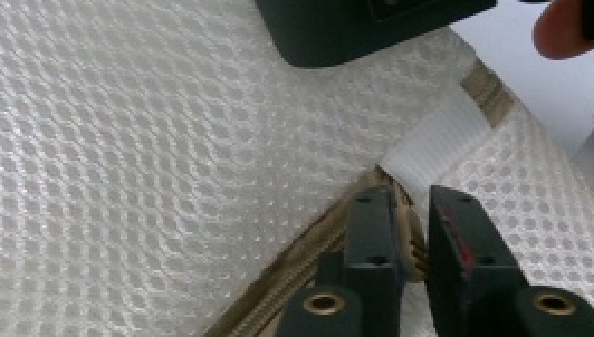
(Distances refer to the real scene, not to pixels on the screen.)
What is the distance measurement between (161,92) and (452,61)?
0.077m

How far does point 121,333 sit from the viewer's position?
115 mm

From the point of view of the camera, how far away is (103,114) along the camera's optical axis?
0.134 metres

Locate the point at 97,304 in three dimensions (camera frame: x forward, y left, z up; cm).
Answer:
(11.7, 4.6, -3.2)

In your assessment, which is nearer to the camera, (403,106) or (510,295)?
(510,295)

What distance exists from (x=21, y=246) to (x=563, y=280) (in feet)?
0.419

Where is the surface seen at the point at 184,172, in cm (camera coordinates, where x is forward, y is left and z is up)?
(13.0, 2.9, -0.1)

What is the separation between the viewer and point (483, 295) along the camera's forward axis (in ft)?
0.220

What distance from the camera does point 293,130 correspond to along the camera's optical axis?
13.0 cm

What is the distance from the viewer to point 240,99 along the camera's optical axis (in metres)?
0.130

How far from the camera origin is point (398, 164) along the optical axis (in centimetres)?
12.8

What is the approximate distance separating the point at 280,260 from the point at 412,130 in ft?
0.161

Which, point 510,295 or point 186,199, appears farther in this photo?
point 186,199

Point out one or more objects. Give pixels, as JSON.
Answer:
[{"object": "zipper", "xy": [257, 306]}]

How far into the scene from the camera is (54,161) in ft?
0.424

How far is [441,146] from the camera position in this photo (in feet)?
0.412

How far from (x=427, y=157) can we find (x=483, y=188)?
0.018 m
